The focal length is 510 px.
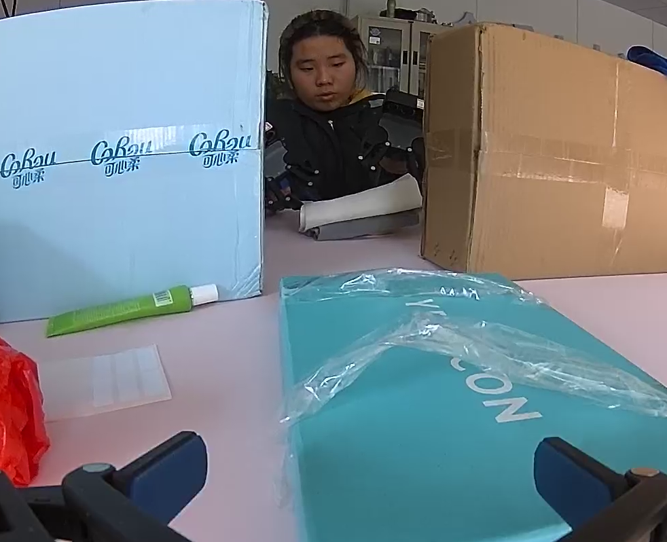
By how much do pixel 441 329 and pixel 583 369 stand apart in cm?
9.0

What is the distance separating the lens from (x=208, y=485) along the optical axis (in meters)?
0.203

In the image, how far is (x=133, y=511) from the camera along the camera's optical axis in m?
0.070

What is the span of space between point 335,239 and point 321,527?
58.1 cm

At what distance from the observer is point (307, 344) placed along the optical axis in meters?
0.279

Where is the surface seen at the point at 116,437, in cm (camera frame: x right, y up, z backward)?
(-11.4, -8.3, -23.5)

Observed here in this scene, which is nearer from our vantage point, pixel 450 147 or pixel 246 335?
pixel 246 335

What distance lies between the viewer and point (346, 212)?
717 mm

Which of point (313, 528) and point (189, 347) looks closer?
point (313, 528)

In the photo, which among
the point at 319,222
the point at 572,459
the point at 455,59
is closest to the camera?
the point at 572,459

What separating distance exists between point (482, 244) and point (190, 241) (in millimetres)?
283

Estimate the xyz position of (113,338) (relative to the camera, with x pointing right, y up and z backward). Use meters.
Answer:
(-0.170, -0.049, -0.360)

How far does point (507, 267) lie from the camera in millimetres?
514

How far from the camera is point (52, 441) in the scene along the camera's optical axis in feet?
0.737

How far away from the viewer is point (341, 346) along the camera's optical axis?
0.276m

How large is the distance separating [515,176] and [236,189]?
274 mm

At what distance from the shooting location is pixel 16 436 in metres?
0.174

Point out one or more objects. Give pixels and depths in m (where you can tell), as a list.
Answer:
- teal box lid (475, 429): 0.193 m
- person (329, 130)
- label sheet (108, 378): 0.296 m
- cardboard box (563, 157): 0.495 m
- green tube (128, 310): 0.390 m
